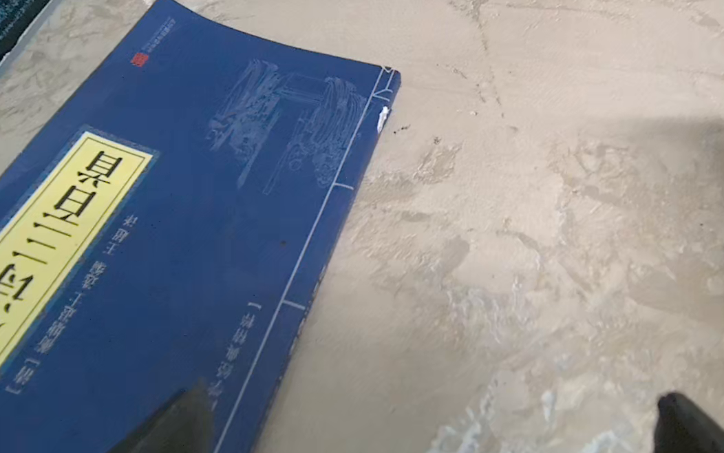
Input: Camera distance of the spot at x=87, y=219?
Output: Looks like 198 mm.
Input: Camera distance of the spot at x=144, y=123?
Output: Looks like 218 mm.
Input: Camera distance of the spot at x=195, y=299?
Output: Looks like 183 mm.
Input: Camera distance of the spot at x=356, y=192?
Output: Looks like 200 mm.
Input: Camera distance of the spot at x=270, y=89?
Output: Looks like 228 mm.
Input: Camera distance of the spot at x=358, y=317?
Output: Looks like 182 mm.
